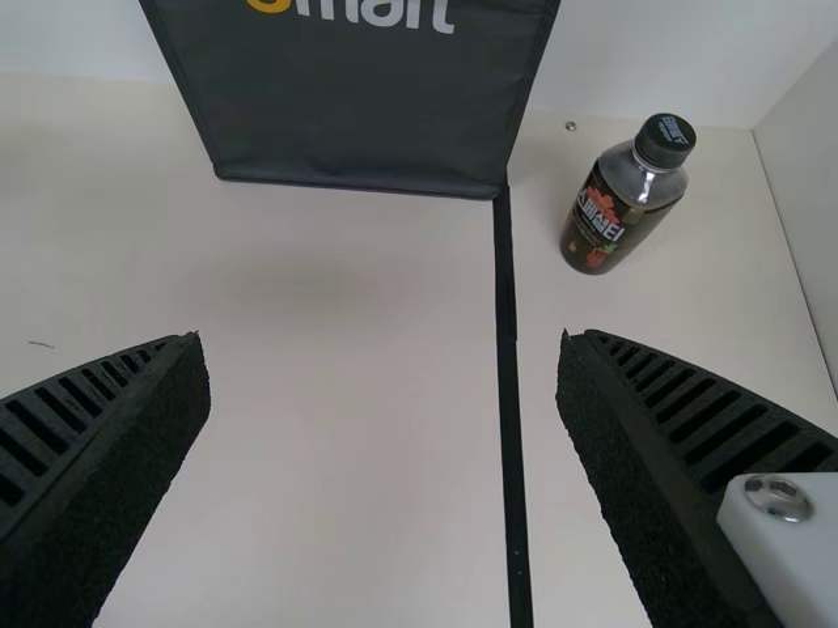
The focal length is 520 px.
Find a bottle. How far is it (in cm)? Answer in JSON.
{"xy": [635, 182], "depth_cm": 39.5}
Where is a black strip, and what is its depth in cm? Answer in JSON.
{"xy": [504, 274], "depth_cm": 50.1}
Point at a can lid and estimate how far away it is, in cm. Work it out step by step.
Location: (664, 140)
Opposite edges: (649, 164), (680, 118)
Size in pixels = √((680 − 649)² + (164 − 118)²) = 55 px
Actual size ≈ 4.0 cm
Depth = focal length × actual size / size in pixels = 520 × 4.0 / 55 = 37.8 cm
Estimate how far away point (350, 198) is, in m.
0.526
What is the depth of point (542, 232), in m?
0.524
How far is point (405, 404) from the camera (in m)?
0.440
